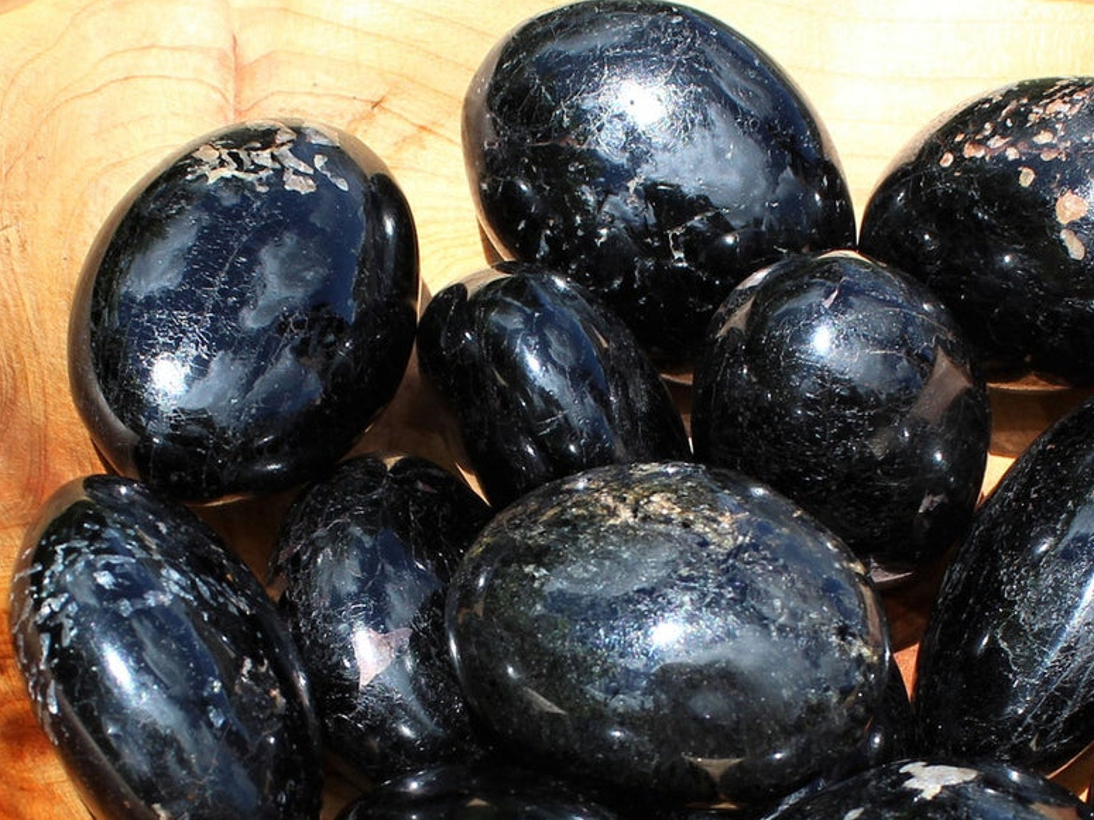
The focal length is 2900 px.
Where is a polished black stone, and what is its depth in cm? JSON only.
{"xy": [671, 632], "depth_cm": 39.2}
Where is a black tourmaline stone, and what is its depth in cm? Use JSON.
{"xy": [168, 690], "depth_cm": 38.8}
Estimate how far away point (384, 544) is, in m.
0.42
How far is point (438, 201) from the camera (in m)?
0.50
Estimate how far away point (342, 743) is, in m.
0.42
